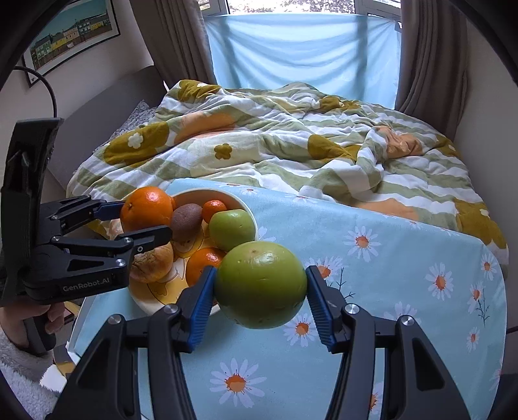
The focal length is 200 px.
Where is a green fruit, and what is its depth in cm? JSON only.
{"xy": [261, 284], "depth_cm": 9.2}
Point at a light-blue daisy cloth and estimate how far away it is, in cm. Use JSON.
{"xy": [388, 258], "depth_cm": 22.7}
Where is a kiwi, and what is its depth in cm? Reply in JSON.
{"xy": [186, 221], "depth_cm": 26.2}
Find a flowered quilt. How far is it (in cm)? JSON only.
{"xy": [291, 138], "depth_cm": 64.1}
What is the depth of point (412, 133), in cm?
63.6
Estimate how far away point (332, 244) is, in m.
0.254
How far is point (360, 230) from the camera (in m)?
0.259
